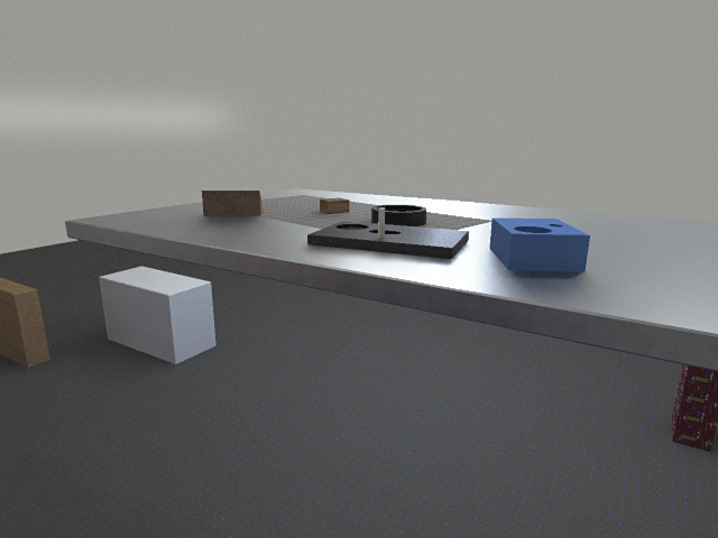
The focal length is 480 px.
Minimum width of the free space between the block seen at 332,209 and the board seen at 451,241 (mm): 153
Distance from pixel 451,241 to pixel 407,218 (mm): 173
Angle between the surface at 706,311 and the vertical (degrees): 90
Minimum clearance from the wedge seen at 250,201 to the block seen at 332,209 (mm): 106
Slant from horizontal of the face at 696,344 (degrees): 90
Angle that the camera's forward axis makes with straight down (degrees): 74
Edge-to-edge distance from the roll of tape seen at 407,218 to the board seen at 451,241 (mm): 54
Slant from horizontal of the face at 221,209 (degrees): 90
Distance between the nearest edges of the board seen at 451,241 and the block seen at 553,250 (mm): 34
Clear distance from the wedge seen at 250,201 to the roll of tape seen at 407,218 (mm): 204
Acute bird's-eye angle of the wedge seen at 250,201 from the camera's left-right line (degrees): 5
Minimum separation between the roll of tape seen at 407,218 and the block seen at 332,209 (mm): 89
